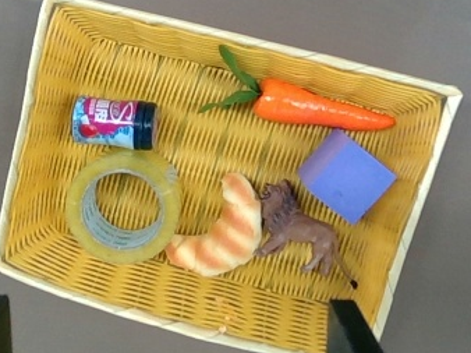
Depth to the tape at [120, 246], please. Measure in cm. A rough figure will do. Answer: That's 54 centimetres.
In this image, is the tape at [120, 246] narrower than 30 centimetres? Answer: Yes.
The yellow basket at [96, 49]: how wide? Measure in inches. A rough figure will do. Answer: Close to 15 inches.
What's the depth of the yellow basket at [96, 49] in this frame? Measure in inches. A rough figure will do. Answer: The yellow basket at [96, 49] sits about 22 inches away.
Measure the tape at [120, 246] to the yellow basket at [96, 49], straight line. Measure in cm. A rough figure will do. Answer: About 20 centimetres.
